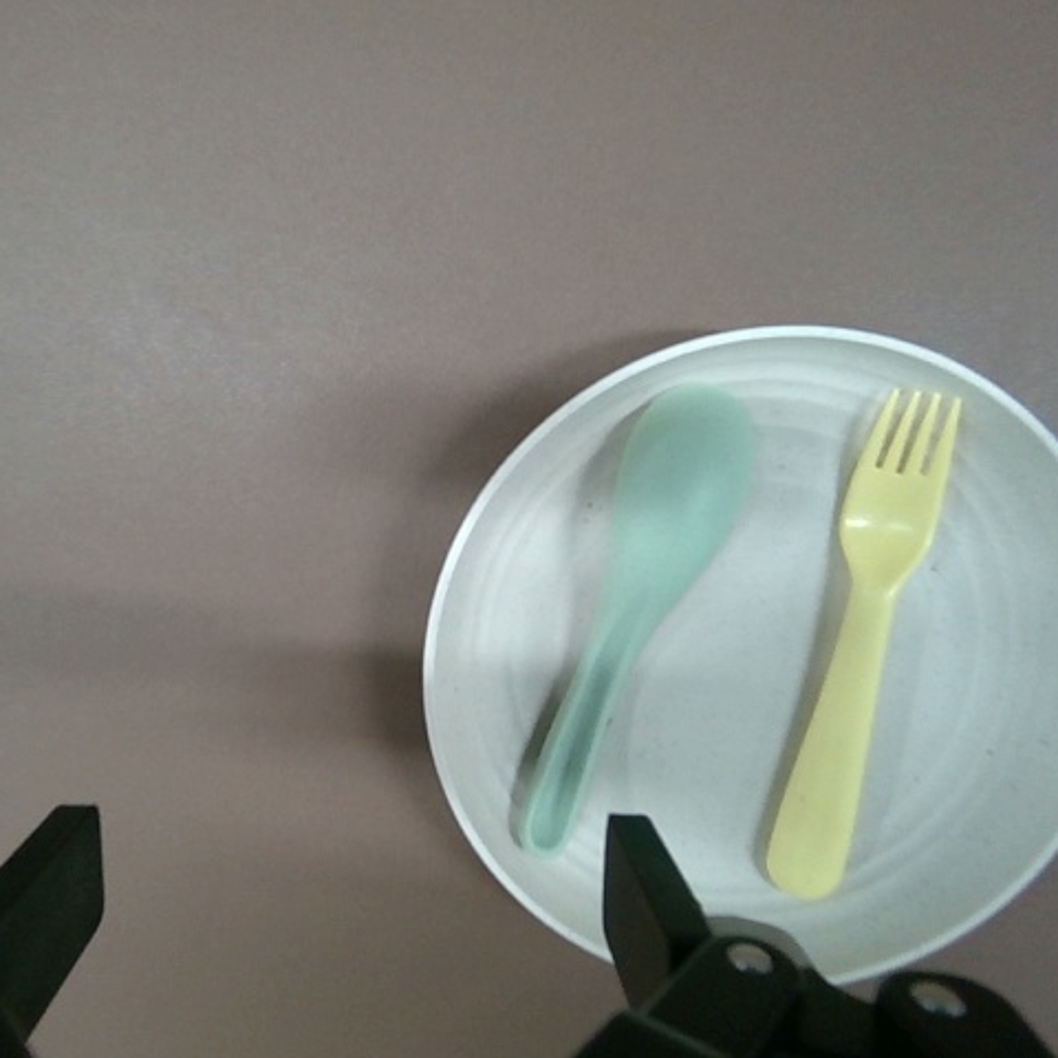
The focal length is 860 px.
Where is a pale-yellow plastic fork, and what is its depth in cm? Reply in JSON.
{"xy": [867, 640], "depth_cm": 25.6}
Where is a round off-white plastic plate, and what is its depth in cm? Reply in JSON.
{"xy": [770, 651], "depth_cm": 26.7}
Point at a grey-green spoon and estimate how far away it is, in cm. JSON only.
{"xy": [638, 600], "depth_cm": 25.2}
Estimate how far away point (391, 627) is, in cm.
27.0
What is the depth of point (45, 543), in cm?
26.9
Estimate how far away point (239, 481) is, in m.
0.26
